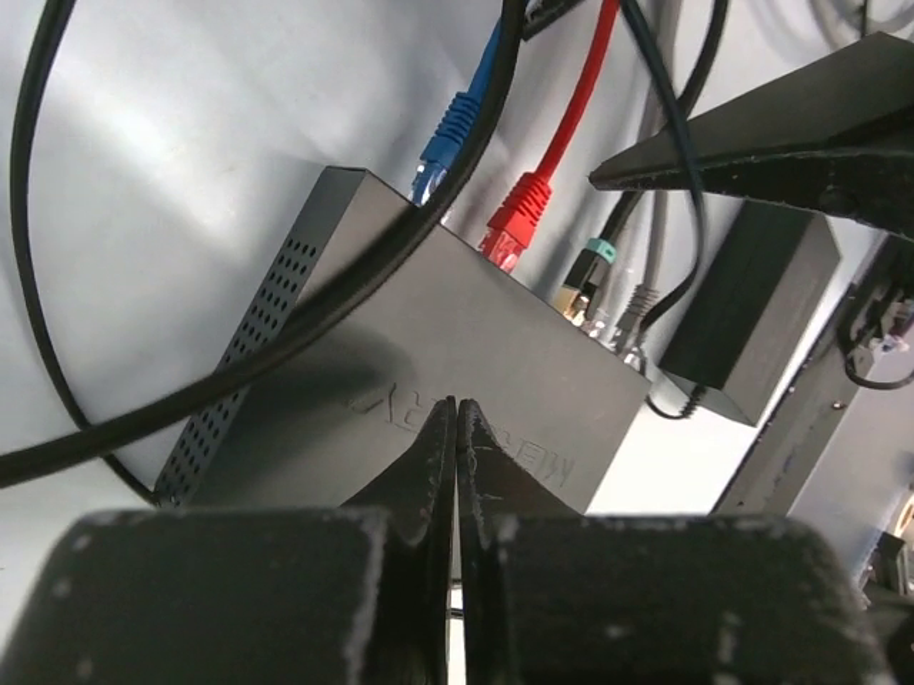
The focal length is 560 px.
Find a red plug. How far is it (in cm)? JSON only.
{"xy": [511, 224], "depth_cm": 17.9}
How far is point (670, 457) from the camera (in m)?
0.324
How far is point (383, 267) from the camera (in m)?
0.137
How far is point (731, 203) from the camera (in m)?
0.286
